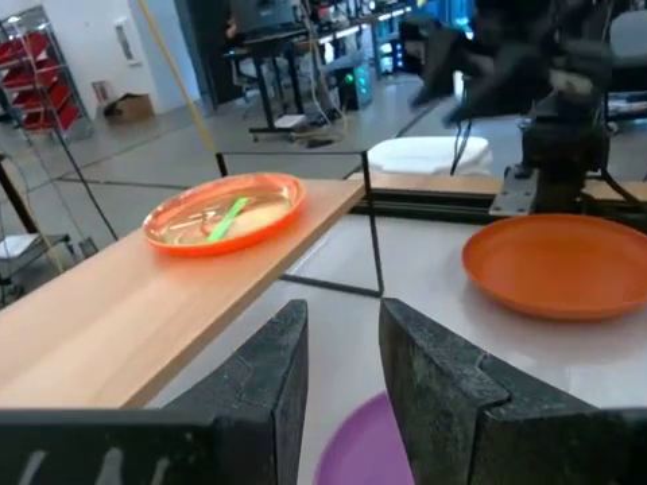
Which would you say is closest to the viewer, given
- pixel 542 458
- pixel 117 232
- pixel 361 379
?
pixel 542 458

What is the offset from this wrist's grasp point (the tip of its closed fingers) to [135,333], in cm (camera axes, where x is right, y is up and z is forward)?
(-13.3, -4.2, 18.1)

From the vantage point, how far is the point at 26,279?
8.107 ft

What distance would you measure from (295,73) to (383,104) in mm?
970

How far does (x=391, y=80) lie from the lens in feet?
17.888

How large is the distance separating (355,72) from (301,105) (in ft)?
2.298

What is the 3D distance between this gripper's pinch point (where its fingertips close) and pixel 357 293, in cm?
44.0

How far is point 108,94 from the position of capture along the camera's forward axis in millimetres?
5764

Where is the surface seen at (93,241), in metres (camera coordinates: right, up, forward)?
(-1.514, 0.004, 2.792)

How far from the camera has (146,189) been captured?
351.8cm

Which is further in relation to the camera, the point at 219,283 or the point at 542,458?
the point at 219,283

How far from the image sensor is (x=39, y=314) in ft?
1.080

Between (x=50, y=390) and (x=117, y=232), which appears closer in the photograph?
(x=50, y=390)

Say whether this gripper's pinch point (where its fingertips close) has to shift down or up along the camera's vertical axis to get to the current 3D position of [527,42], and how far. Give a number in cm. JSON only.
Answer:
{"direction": "up", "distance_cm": 18.0}

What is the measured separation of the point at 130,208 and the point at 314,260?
2956mm

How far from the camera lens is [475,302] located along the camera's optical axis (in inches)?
19.39

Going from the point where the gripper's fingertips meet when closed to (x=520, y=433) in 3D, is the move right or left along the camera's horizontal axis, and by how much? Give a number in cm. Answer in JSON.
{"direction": "right", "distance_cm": 1.7}

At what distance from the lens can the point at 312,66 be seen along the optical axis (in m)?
4.459

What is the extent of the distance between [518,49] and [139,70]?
6.283 metres

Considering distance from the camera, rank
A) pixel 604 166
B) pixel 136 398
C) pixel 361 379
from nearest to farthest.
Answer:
pixel 136 398
pixel 361 379
pixel 604 166

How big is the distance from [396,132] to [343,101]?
1311 millimetres

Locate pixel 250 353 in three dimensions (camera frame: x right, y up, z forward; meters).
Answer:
(-0.013, -0.019, 0.074)

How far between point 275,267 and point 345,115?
14.326 ft

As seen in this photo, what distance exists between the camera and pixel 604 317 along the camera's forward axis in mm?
417

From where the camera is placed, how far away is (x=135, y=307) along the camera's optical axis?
12.48 inches

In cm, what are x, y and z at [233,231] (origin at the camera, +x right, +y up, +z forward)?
(-8.5, 1.1, 40.8)

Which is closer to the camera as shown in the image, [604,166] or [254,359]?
[254,359]
